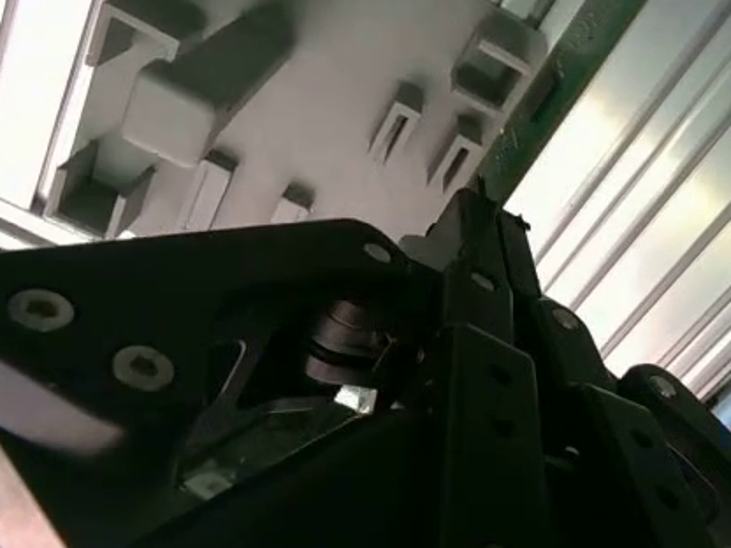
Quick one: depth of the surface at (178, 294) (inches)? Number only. 3.5
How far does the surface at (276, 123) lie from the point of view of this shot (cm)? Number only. 38.9
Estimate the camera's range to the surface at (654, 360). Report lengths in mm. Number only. 449
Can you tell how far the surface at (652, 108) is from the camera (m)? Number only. 0.364
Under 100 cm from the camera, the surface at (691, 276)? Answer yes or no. Yes.
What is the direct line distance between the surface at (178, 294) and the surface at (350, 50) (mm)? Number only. 299
